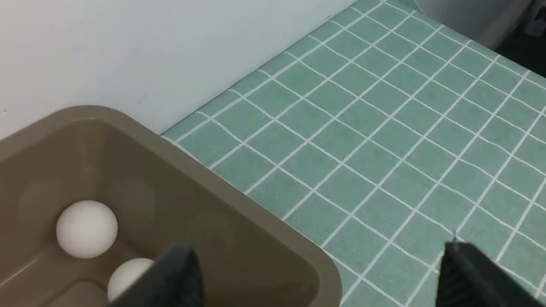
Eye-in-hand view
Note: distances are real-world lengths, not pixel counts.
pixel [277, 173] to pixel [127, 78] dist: 156 mm
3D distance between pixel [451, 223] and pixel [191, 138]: 241 mm
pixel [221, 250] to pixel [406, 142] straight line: 269 mm
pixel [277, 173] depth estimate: 576 mm
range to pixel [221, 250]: 439 mm
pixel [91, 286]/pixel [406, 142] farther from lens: Pixel [406, 142]
